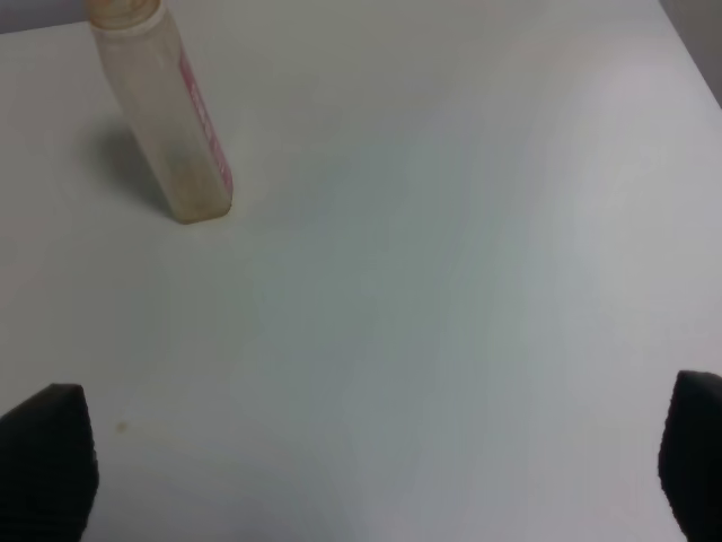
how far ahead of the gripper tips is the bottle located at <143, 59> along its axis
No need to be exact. 25 cm.
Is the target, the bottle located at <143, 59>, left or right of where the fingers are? Left.
